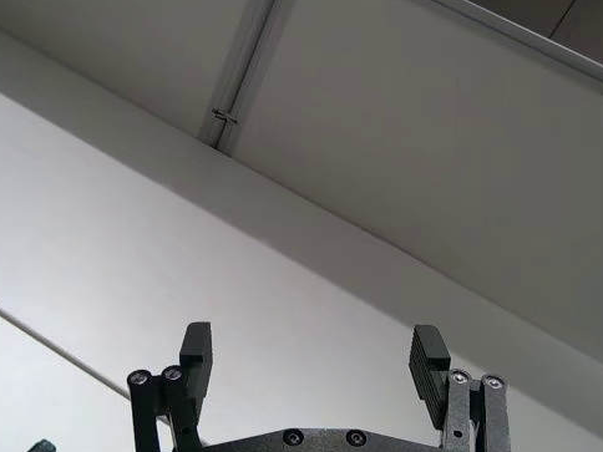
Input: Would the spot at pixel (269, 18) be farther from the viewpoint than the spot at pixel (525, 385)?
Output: yes
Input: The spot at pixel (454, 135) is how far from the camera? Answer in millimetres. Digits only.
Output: 753
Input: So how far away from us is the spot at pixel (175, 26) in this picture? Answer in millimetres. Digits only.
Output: 790
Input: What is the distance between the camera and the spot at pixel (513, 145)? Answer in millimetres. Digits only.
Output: 738
